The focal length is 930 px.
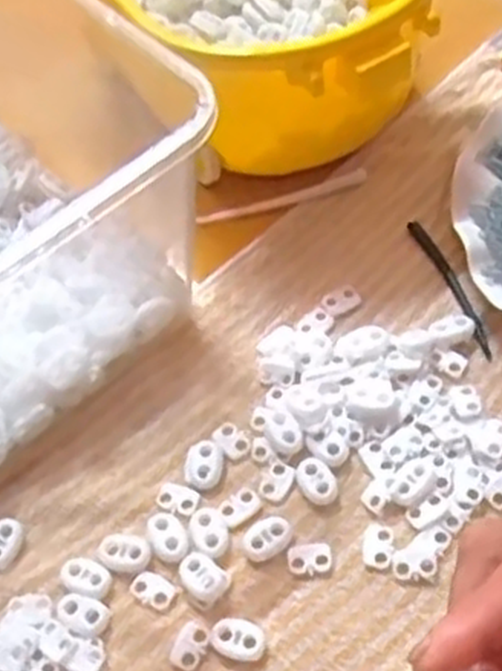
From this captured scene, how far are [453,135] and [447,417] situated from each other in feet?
0.595

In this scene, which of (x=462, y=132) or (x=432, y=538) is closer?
(x=432, y=538)

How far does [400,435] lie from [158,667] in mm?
143

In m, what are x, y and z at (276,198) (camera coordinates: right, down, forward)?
(0.014, -0.074, 0.506)

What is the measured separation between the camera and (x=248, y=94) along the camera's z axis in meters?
0.432

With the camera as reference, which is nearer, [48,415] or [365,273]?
[48,415]

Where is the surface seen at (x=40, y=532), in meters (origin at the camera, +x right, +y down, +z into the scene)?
(-0.092, 0.086, 0.411)

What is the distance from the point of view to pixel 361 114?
45.9 centimetres

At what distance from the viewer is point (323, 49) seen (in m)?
0.421

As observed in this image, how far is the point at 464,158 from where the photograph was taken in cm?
47.7

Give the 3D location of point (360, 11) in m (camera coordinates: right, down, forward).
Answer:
(0.063, -0.187, 0.540)

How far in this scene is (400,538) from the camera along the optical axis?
394 mm

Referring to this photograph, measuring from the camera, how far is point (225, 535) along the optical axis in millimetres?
399

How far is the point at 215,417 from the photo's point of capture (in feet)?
1.438

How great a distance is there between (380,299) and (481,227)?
60 millimetres

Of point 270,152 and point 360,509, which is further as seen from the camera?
point 270,152

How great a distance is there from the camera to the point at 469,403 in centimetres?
41.9

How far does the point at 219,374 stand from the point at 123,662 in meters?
0.138

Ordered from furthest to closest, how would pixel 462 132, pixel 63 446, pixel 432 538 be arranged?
pixel 462 132, pixel 63 446, pixel 432 538

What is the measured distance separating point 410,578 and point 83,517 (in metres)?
0.144

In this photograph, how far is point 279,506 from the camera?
0.407m

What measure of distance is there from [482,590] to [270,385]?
0.578ft

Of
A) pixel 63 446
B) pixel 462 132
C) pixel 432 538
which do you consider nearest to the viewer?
pixel 432 538
